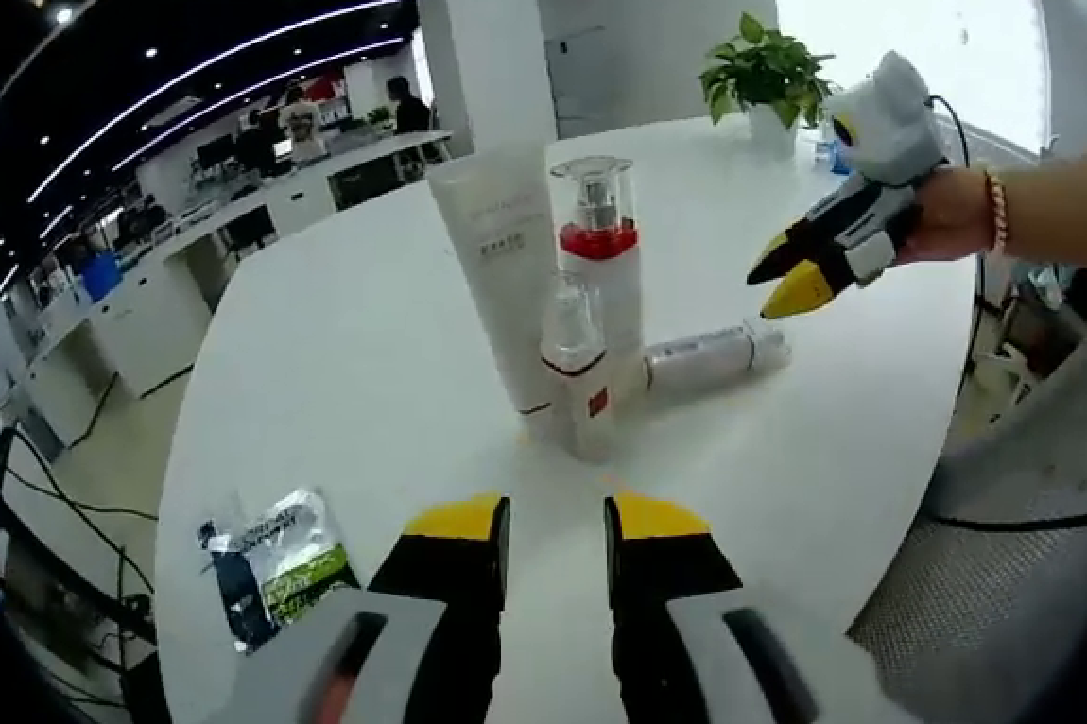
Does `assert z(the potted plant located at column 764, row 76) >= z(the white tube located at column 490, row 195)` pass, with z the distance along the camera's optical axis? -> yes
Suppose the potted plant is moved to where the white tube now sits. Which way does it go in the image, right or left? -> left
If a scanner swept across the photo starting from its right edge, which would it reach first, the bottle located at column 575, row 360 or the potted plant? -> the potted plant
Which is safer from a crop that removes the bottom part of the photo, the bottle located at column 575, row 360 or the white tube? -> the white tube
